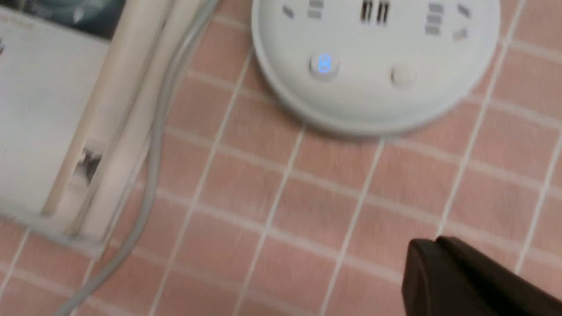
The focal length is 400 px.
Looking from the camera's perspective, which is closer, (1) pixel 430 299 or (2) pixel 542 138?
(1) pixel 430 299

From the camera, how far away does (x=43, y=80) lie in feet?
0.742

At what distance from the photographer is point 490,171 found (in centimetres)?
23.5

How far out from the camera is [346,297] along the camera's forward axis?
235 millimetres

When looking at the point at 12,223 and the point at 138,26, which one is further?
the point at 12,223

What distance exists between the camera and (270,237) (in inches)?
9.50

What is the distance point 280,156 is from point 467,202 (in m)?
0.114

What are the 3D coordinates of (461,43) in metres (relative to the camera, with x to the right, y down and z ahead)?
(0.092, -0.065, 0.213)

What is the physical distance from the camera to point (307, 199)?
0.793 feet

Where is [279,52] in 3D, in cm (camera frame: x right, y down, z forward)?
(-0.6, -6.3, 22.1)

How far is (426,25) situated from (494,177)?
9.7 centimetres

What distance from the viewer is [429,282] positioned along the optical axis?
90 millimetres

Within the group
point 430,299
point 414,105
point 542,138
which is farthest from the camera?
point 542,138

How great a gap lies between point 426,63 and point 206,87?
131 mm

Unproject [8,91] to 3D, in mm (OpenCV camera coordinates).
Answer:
(-160, -42, 228)

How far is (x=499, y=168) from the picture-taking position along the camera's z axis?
0.235 m

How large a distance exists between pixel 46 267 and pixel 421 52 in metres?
0.257

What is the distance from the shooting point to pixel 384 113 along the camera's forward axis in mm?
216

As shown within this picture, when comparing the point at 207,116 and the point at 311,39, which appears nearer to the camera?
the point at 311,39

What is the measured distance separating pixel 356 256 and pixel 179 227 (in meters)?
0.109

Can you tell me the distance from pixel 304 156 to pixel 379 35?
81 millimetres

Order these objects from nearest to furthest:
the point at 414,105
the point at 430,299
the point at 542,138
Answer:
1. the point at 430,299
2. the point at 414,105
3. the point at 542,138

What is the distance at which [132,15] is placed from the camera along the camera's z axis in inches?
8.89
